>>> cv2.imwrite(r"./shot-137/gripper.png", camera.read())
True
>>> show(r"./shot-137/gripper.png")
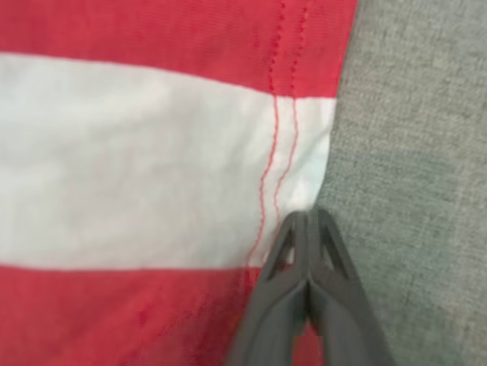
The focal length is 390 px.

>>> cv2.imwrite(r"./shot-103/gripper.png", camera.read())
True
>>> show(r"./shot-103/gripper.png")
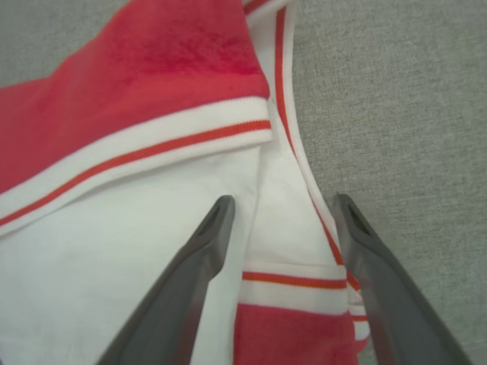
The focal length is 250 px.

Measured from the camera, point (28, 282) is 0.135 meters away.
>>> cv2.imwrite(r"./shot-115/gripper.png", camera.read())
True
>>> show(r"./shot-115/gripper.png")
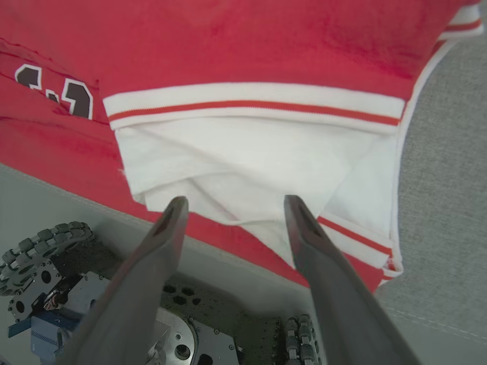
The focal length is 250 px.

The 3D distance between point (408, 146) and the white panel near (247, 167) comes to 0.087 meters.
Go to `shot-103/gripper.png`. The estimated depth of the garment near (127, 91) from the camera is 0.108 meters.
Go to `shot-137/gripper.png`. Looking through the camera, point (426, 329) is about 0.088 meters away.
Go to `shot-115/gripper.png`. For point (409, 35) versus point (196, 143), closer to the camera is point (409, 35).
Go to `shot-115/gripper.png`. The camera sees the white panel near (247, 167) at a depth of 0.135 meters.
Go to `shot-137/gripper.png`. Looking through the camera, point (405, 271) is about 0.090 meters away.
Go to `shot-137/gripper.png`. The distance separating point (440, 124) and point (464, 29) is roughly 0.023 meters.
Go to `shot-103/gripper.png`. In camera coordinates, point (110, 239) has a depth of 0.123 meters.
